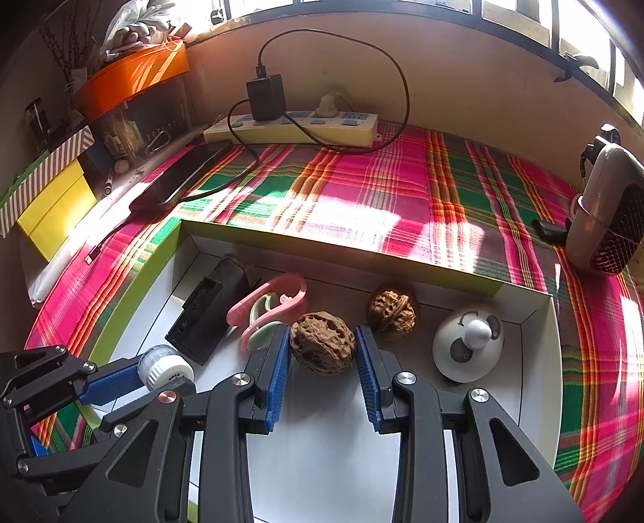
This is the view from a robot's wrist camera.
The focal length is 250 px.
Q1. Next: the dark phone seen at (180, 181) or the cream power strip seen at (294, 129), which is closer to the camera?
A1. dark phone

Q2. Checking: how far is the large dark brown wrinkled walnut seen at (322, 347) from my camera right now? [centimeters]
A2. 10.2

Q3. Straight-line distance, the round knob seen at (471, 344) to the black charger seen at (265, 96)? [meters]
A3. 0.354

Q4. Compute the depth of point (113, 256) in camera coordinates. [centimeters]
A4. 19.1

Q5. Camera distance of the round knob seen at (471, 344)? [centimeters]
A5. 10.0

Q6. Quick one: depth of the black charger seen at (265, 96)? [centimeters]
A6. 27.1

